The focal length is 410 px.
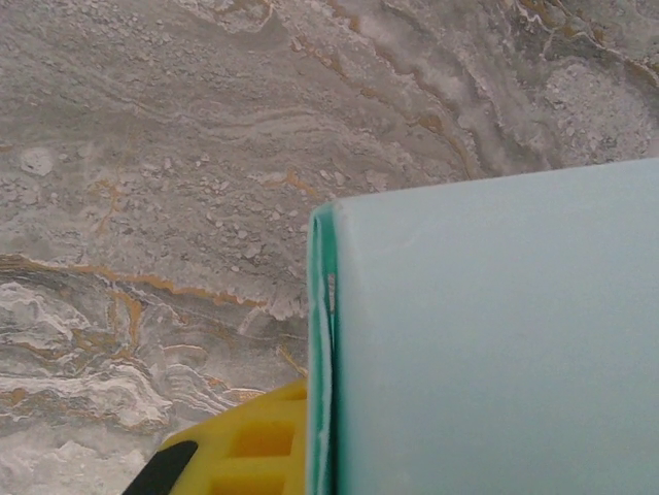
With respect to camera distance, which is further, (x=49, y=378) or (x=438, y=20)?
(x=438, y=20)

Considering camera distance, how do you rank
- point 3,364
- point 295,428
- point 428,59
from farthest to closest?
point 428,59 > point 3,364 > point 295,428

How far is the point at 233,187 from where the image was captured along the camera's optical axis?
0.511 ft

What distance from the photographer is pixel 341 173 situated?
0.163 meters

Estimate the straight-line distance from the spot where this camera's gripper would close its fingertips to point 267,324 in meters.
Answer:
0.071

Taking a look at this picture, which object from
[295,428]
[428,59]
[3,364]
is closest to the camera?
[295,428]

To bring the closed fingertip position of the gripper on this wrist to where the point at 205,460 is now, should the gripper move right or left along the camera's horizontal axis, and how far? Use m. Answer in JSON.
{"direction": "left", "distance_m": 0.020}

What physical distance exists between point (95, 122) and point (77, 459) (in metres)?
0.124

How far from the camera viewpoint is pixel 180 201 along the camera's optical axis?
15.2 cm

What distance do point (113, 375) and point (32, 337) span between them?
3.1cm

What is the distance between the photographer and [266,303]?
15.8 cm

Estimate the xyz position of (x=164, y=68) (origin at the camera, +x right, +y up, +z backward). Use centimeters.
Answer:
(-6.4, 6.8, -15.1)

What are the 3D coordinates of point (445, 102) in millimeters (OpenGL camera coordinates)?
(47, 61, -170)

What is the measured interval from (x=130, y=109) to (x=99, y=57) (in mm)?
22

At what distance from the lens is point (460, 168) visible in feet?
0.560

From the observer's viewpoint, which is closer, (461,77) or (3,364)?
(3,364)

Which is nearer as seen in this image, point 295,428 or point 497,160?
point 295,428

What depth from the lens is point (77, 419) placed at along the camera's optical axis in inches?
5.76

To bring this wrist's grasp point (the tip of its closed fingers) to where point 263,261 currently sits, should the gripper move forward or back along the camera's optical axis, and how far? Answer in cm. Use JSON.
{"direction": "forward", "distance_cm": 6.5}

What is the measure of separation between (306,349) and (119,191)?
0.092m

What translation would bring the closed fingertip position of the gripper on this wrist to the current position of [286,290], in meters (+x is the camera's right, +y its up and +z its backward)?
(-0.020, 0.018, -0.066)

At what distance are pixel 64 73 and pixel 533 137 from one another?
0.189 meters

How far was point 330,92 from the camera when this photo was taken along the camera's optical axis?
0.162 meters

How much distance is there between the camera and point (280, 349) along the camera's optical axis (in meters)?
0.159

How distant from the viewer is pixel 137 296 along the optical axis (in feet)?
0.492

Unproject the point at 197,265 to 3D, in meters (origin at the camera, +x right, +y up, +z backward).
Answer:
(-0.052, -0.007, -0.153)

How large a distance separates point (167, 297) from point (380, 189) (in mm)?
93
